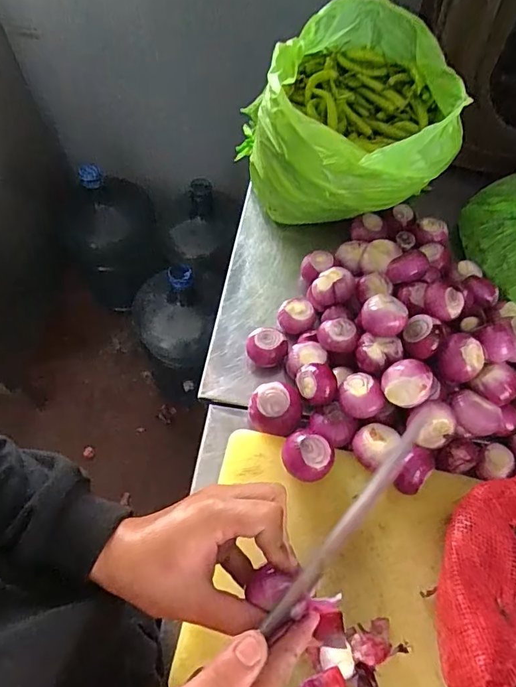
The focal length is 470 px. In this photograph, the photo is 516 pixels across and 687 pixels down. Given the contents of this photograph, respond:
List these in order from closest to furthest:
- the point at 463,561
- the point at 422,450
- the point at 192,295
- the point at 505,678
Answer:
the point at 505,678
the point at 463,561
the point at 422,450
the point at 192,295

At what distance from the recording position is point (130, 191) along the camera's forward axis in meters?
1.217

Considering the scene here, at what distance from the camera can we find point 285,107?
0.506 m

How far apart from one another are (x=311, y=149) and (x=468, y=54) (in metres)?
0.268

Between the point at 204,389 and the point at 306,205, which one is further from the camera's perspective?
the point at 306,205

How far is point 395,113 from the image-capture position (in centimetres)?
61.8

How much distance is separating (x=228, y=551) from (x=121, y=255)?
106.2cm

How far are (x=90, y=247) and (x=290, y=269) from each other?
2.550ft

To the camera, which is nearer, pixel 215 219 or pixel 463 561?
pixel 463 561

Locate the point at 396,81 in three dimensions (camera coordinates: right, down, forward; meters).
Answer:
(0.180, -0.339, 0.614)

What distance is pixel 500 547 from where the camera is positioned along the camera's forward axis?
0.412 meters

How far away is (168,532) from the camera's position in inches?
12.32

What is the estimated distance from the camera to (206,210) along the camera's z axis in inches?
48.66

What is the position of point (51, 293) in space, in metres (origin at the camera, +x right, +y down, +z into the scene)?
(-0.560, -0.134, 1.297)

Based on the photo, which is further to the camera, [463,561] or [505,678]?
[463,561]

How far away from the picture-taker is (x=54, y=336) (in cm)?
132.5

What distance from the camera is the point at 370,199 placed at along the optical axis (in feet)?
1.977

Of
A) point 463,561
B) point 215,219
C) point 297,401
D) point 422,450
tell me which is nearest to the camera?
point 463,561

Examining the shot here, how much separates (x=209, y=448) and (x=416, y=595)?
0.265 m

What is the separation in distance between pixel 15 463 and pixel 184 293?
783 mm

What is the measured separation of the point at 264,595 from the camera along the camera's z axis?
1.037ft

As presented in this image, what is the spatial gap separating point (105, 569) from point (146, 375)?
1.082 meters

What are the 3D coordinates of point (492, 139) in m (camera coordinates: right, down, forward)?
(0.360, -0.312, 0.720)
